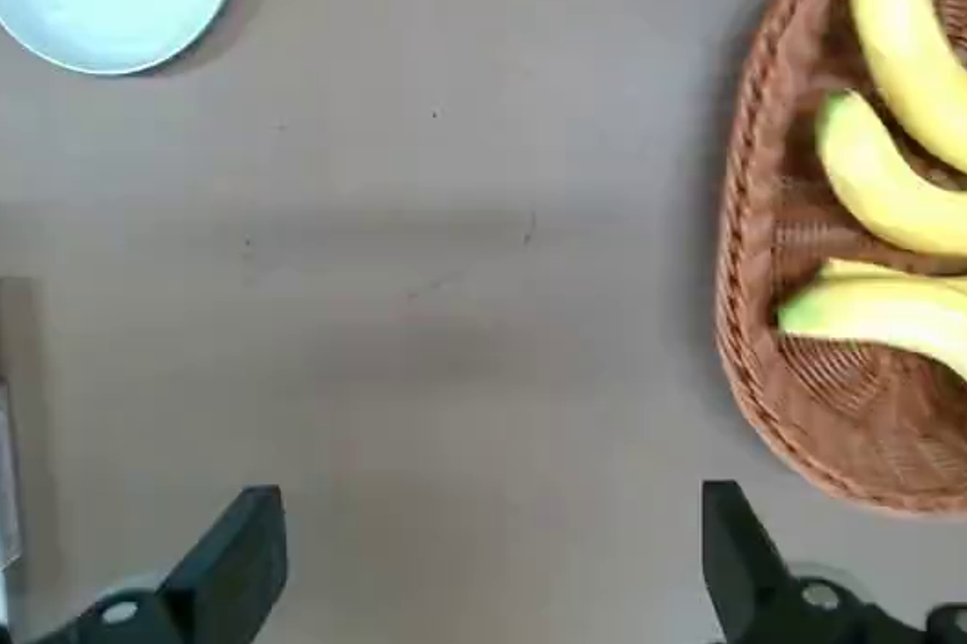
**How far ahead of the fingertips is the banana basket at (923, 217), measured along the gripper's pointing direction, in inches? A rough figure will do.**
Close to 10 inches.

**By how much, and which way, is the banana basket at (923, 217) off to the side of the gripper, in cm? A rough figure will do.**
For the banana basket at (923, 217): 22 centimeters to the right.

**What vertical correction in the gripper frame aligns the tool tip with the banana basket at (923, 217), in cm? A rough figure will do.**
In the gripper's own frame, the vertical correction needed to align with the banana basket at (923, 217) is 4 centimeters up.

